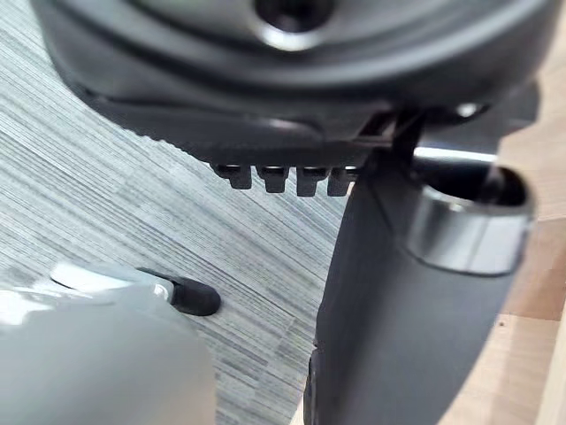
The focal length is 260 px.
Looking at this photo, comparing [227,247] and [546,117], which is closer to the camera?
[546,117]

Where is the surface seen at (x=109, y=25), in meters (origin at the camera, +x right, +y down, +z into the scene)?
(-0.026, -0.029, 0.037)

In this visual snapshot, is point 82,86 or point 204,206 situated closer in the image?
point 82,86

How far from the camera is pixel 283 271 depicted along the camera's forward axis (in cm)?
65.6

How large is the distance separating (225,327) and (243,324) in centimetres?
4.0

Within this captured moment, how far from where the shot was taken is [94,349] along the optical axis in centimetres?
12.1

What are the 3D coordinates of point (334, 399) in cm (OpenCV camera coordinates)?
(0.9, 3.9, 6.0)

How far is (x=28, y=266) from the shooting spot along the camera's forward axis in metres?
0.477

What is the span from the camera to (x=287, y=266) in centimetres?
66.0

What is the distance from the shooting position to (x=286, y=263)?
0.660 m

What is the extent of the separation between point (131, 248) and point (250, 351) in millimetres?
344

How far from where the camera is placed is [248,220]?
0.634m

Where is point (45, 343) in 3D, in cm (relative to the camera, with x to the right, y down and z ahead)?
(-10.6, 5.0, 11.1)

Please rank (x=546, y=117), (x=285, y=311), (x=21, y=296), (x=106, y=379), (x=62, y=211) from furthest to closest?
(x=285, y=311) > (x=62, y=211) > (x=546, y=117) > (x=21, y=296) > (x=106, y=379)

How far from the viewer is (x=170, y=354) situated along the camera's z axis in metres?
0.153

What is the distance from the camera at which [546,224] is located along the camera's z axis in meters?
0.388

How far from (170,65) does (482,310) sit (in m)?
0.065

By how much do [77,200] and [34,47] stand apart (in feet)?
1.045

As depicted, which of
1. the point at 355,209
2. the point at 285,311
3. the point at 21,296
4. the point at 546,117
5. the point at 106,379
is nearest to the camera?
the point at 355,209

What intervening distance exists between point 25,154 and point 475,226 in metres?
0.709

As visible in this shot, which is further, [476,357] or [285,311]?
[285,311]

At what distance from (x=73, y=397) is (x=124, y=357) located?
0.099 feet

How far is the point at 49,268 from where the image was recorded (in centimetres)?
48.8
